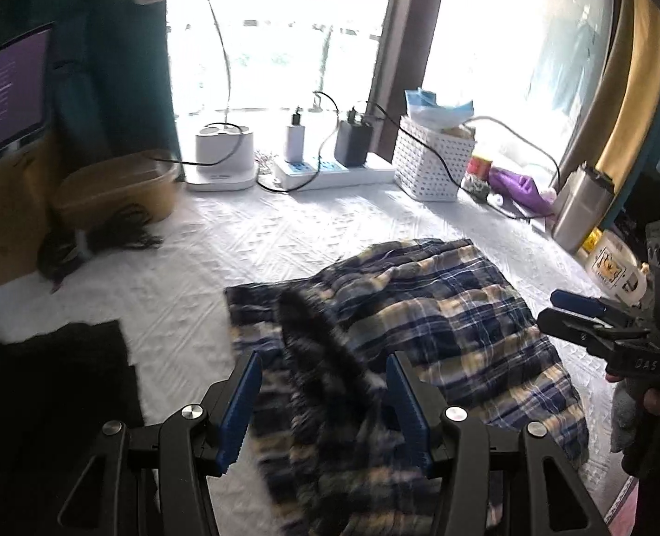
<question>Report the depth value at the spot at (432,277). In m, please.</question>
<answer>0.197 m.</answer>
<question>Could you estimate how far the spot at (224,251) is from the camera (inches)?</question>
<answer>10.8 in.</answer>
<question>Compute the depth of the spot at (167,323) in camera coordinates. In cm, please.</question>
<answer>20.0 cm.</answer>
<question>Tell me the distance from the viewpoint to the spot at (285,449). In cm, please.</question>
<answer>14.5 cm.</answer>
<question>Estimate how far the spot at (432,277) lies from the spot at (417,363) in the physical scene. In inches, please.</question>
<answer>2.7 in.</answer>
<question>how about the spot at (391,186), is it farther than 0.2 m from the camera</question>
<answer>Yes.</answer>
